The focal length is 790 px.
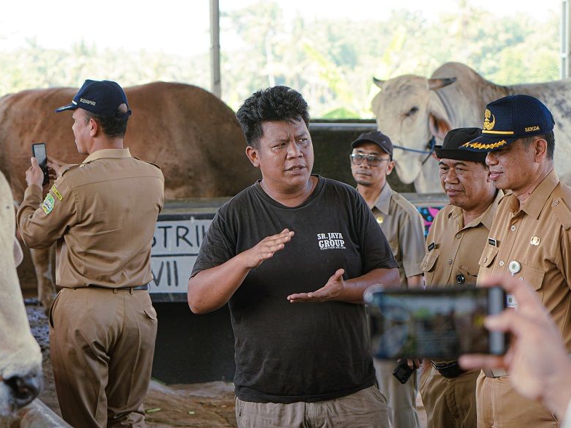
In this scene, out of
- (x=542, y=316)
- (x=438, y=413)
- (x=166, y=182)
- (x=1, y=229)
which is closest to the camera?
(x=542, y=316)

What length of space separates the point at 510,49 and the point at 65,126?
28478 millimetres

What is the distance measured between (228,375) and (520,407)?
390cm

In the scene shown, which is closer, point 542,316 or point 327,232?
point 542,316

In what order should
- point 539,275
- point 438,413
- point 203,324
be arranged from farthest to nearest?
point 203,324
point 438,413
point 539,275

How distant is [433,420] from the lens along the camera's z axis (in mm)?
3597

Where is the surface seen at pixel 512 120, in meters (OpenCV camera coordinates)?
(0.84, -0.35, 2.92)

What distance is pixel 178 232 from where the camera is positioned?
5695 millimetres

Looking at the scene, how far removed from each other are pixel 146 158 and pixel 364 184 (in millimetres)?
3564

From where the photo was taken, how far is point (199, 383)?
636cm

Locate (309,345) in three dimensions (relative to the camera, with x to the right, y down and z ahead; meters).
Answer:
(0.08, 0.46, 2.78)

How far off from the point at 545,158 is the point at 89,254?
210 cm

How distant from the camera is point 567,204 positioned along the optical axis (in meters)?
2.78

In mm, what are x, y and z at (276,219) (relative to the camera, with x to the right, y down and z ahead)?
(-34, 21, 2871)

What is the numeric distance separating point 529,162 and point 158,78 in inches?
1345

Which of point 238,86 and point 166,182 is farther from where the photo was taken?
point 238,86

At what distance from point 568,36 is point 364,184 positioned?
16.4 feet

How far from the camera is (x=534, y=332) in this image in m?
1.32

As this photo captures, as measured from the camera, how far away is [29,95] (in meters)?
8.43

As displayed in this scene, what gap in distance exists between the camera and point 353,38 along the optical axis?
130 feet

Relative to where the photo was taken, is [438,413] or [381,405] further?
[438,413]

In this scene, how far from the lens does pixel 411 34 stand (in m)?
35.0

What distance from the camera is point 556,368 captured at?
1.31m
